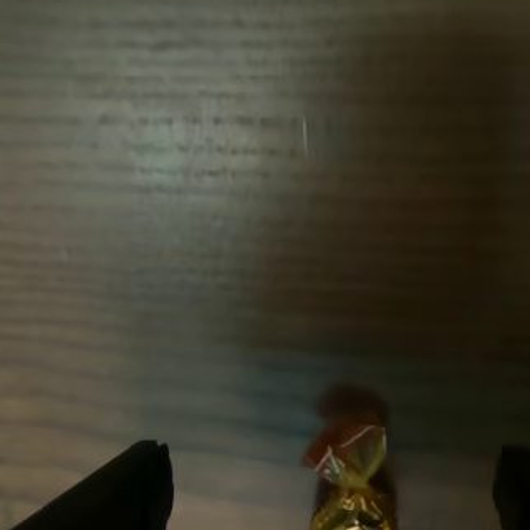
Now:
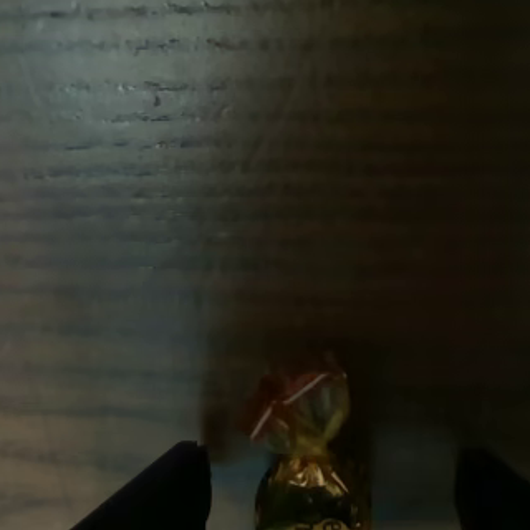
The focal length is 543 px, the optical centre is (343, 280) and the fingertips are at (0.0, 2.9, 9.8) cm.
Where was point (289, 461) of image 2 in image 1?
[339, 491]
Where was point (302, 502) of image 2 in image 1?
[349, 522]
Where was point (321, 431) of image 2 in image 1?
[365, 469]
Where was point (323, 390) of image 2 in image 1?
[369, 438]
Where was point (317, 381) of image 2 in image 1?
[365, 431]
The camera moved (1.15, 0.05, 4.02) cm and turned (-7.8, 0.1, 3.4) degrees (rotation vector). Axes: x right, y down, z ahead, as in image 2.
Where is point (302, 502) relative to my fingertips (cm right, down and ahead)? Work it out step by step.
In image 1: (349, 522)
Lens distortion: small
Corrected for the turn = (349, 522) rotated by (7.8, -0.1, -3.4) degrees = (359, 437)
Disparity in y = 437 − 502 = -65 px
Pixels from centre = 437 − 280 = 157 px
Depth = (focal length × move down − pixels from centre × move ahead) / disparity = (543 × 0.05 − 157 × 4.02) / (-65) = (27.15 − 631.14) / (-65) = -603.99 / (-65) = 9.3 cm
Right of the camera = (x − centre x) × depth / focal length = (302 − 343) × 9.3 / 543 = -0.7 cm
Down from the camera = (y − centre y) × depth / focal length = (502 − 280) × 9.3 / 543 = 3.8 cm
Offset = (right, down, depth) − fingertips = (-0.7, 3.8, 9.3) − (0.0, 2.9, 9.8) = (-0.7, 0.9, -0.5) cm
Between the fingers? yes
